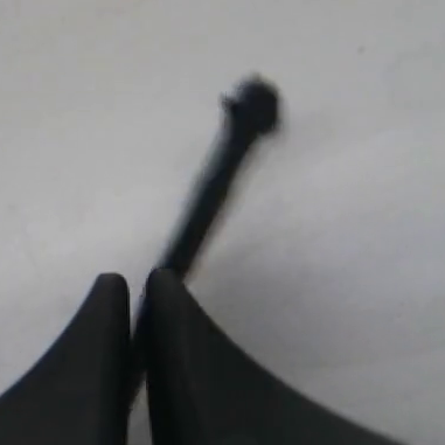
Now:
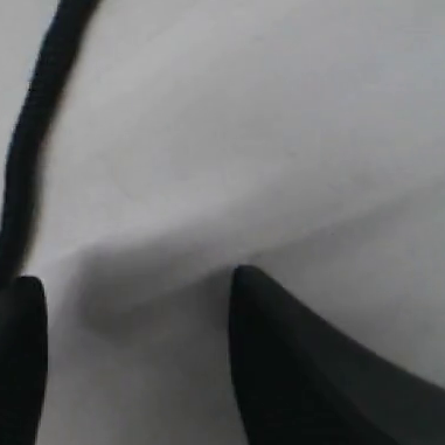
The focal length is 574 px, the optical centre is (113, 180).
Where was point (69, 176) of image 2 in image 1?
[253, 240]
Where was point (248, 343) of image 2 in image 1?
on the gripper
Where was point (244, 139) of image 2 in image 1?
[428, 237]
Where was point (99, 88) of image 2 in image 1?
[295, 168]
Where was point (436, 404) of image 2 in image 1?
on the gripper
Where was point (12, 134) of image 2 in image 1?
[203, 193]
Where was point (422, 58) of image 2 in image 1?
out of view
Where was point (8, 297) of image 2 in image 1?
on the gripper
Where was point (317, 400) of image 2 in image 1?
on the gripper
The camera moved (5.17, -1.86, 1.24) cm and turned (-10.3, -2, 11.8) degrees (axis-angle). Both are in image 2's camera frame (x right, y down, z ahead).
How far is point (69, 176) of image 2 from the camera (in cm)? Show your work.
Same point in image 1: (253, 240)
Lens distortion: small
Corrected for the turn = (253, 240) rotated by (10.3, 2, -11.8) degrees = (273, 105)
Parallax in x = 273 − 69 = 204 px
Pixels from centre = 273 − 113 = 160 px
Depth = (focal length × move right − pixels from centre × move ahead) / parallax = (574 × 5.17 − 160 × 1.24) / 204 = (2967.58 − 198.4) / 204 = 2769.18 / 204 = 13.6 cm
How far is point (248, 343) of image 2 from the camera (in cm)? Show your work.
Same point in image 1: it moves with the camera, so can't triangulate
Estimated depth ≈ 10.3 cm
